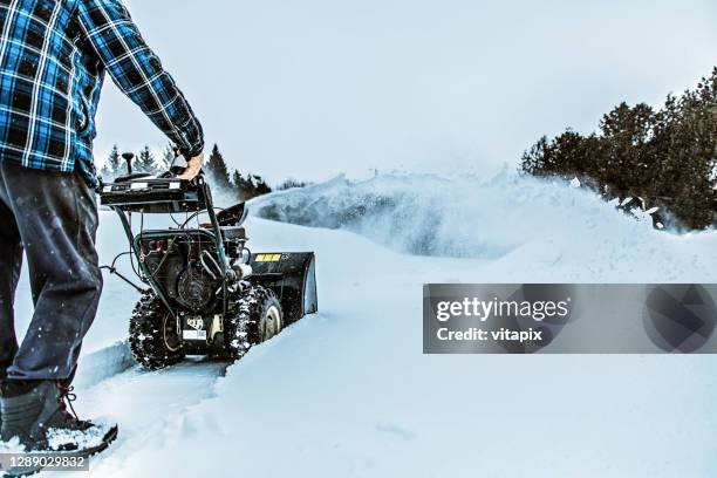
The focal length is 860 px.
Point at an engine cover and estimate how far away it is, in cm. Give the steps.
Position in the image: (196, 289)
Edges: (189, 268), (203, 309)
Size in pixels = √((203 − 189)² + (309 − 268)²) = 43 px
Actual size ≈ 21.7 cm
Depth = focal length × actual size ÷ size in pixels = 860 × 21.7 ÷ 43 = 434.0 cm
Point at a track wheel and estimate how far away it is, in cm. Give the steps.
Position in the image: (154, 334)
Edges: (144, 293), (162, 368)
Size in pixels = √((162 − 144)² + (368 − 293)²) = 77 px
Actual size ≈ 39.3 cm
Depth = focal length × actual size ÷ size in pixels = 860 × 39.3 ÷ 77 = 438.9 cm
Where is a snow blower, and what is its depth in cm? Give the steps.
Position in the image: (200, 272)
Edges: (102, 183), (271, 337)
Size in pixels = √((271 − 102)² + (337 − 183)²) = 229 px
Actual size ≈ 115.6 cm
Depth = focal length × actual size ÷ size in pixels = 860 × 115.6 ÷ 229 = 434.1 cm
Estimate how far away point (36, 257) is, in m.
3.61
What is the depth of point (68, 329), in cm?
363.1
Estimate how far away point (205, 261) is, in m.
4.31
